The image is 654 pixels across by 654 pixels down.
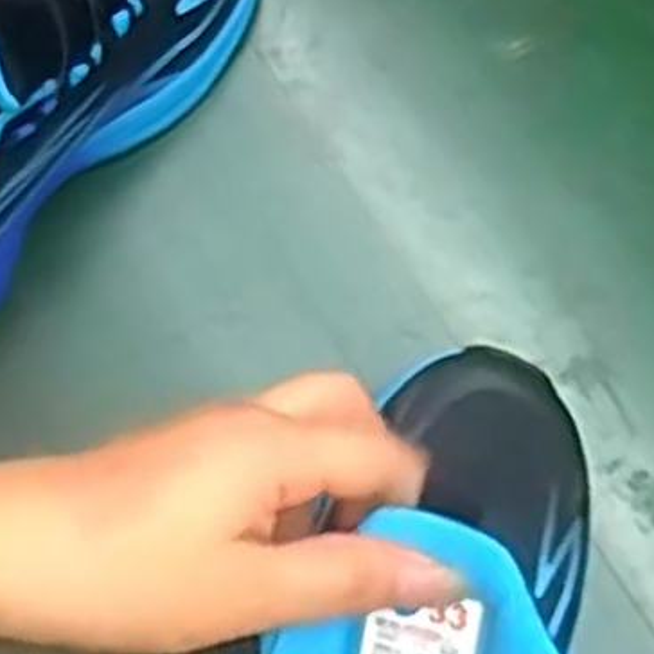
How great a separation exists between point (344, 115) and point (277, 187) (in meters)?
0.038

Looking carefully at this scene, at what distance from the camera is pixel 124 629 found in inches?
11.97

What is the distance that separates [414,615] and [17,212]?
17.6cm

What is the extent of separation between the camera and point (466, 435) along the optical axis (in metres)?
0.406

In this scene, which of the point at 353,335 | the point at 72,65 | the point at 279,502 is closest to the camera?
the point at 279,502

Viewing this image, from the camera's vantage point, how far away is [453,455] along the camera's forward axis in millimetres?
403

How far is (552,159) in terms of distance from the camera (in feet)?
1.599

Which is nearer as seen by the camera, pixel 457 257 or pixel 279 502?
pixel 279 502

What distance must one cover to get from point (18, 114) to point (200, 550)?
0.136 m

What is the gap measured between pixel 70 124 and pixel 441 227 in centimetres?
14.7

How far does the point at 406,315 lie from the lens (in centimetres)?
46.8

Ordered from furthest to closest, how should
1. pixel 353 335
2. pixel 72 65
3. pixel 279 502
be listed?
pixel 353 335 > pixel 72 65 > pixel 279 502

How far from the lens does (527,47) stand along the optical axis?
1.618ft

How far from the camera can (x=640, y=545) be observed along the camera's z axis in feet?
1.495

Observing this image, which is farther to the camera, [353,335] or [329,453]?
[353,335]

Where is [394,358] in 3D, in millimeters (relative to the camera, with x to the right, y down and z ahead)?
(23, 10, 462)

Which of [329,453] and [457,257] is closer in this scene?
[329,453]

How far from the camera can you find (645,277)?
480 mm

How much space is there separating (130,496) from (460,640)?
0.310 feet

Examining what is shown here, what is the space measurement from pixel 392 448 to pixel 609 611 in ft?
0.488

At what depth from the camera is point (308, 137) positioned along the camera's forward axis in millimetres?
479

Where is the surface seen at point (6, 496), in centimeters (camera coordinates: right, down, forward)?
(-7.5, 4.0, 30.3)

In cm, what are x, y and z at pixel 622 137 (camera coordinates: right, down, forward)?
(10.9, -7.1, 49.2)
